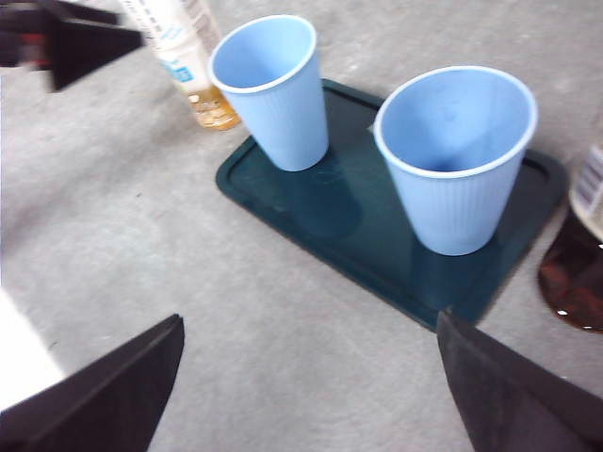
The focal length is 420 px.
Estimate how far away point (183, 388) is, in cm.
31.1
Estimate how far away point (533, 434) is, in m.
0.078
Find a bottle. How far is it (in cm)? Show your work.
Location: (179, 28)
Endpoints: (167, 69), (220, 35)
Apparent span = sqrt((220 - 167)**2 + (69 - 35)**2) = 63 px
True span ~ 5.7 cm
Distance = focal length * true span / apparent span = 420 * 5.7 / 63 = 38.0 cm
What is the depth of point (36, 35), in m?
0.314
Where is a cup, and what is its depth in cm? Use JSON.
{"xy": [455, 129], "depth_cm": 28.5}
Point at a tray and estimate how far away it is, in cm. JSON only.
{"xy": [337, 207], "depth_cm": 35.5}
